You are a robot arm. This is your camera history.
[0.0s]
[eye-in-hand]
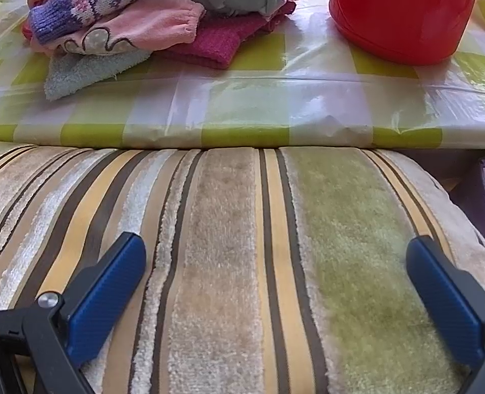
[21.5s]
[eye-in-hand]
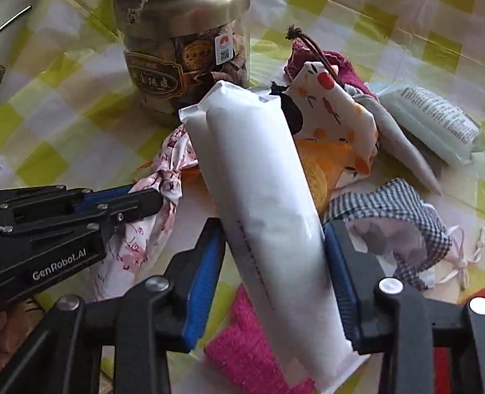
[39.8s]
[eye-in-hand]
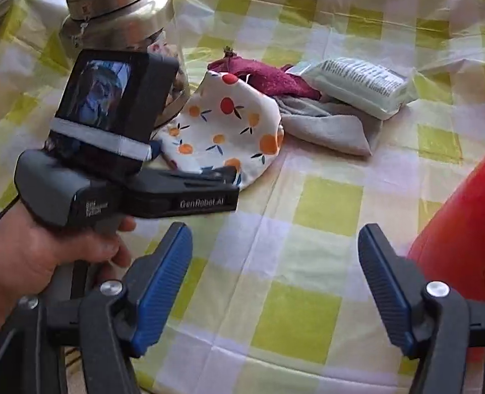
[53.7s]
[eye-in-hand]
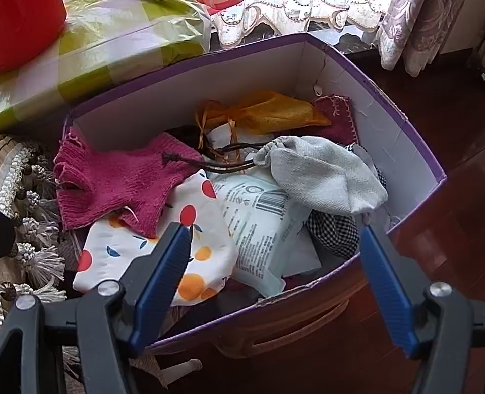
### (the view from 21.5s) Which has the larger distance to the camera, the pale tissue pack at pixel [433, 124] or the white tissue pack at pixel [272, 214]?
the pale tissue pack

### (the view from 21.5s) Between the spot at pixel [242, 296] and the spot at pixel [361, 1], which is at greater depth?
the spot at pixel [361, 1]

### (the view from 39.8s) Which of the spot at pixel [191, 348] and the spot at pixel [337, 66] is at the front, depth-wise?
the spot at pixel [191, 348]

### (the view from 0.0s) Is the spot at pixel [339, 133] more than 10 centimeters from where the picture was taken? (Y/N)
Y

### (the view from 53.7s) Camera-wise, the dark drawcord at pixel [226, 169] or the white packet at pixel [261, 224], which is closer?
the white packet

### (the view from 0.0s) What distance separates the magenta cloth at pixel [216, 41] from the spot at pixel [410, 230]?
18.9 centimeters

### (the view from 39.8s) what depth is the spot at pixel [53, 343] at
7.1 centimeters

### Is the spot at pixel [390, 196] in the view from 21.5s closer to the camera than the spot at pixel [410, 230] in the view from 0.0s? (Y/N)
N

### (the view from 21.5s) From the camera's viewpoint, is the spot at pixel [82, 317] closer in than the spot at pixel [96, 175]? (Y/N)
Y

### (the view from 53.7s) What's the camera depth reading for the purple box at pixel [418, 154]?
26.9 centimeters

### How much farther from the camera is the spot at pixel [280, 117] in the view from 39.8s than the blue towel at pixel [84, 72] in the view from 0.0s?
8.9 centimeters

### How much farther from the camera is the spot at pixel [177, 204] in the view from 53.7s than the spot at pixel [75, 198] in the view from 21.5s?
6.7 centimeters

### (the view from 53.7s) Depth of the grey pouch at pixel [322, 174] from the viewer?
24.7 centimeters

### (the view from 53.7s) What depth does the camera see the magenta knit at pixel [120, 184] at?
26.0 centimeters

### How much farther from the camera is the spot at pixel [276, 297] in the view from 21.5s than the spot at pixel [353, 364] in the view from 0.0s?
3.5 centimeters

